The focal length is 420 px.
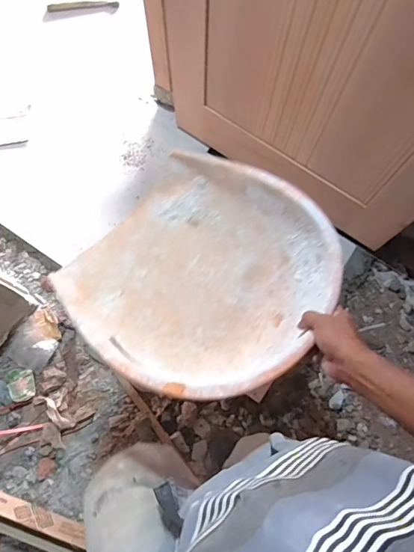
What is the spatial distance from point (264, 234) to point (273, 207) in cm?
5.4

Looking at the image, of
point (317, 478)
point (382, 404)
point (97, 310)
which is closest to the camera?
point (317, 478)

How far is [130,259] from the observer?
2.619 feet

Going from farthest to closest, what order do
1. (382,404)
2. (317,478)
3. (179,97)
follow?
1. (179,97)
2. (382,404)
3. (317,478)

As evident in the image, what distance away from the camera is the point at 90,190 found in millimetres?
1410

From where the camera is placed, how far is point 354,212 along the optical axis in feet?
4.072

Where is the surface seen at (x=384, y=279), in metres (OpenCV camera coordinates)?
(0.577, 0.011, 1.379)

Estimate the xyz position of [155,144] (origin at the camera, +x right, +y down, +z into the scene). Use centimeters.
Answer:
(-17.3, -43.6, 141.0)

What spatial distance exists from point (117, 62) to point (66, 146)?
0.385 meters

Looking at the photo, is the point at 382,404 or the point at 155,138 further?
the point at 155,138

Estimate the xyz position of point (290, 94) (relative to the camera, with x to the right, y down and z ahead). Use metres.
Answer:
(0.197, -0.429, 1.004)

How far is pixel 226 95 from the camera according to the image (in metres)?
1.126

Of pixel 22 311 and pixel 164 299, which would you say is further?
pixel 22 311

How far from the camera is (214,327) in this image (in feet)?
2.557

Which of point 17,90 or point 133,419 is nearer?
point 133,419

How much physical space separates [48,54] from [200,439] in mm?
1463

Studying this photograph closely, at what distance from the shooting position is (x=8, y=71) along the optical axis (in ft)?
4.979

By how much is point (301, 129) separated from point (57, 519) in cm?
123.7

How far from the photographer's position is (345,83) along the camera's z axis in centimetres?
90.3

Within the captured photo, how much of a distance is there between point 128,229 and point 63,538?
33.95 inches

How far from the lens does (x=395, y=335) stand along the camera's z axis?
4.403 ft

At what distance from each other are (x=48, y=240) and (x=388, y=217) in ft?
3.386

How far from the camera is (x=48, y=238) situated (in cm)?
135.8
